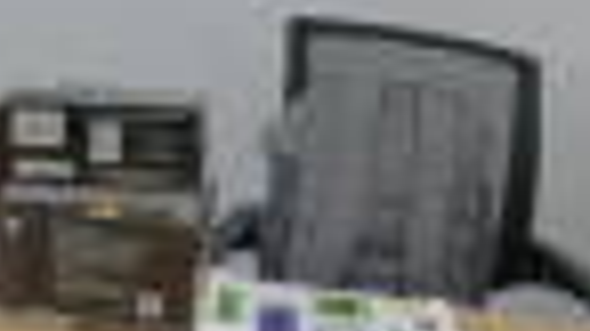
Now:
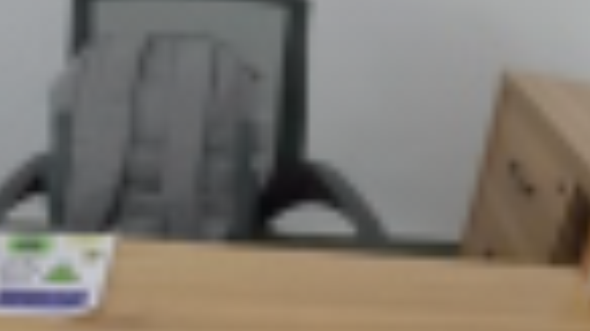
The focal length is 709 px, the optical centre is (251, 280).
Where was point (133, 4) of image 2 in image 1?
[354, 46]
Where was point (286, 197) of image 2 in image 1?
[503, 277]
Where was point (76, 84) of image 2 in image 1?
[302, 129]
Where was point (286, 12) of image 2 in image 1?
[514, 73]
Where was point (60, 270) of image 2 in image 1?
out of view
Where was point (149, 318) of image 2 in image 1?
out of view
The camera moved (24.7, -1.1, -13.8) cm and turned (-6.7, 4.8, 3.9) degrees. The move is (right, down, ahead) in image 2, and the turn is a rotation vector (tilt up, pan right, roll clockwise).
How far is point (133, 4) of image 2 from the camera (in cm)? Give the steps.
Same point in image 1: (354, 46)
Lens distortion: too large to triangulate
Depth by eye ≈ 113.2 cm
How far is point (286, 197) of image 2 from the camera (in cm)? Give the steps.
Same point in image 1: (503, 277)
Lens distortion: too large to triangulate
Depth by eye ≈ 123.8 cm
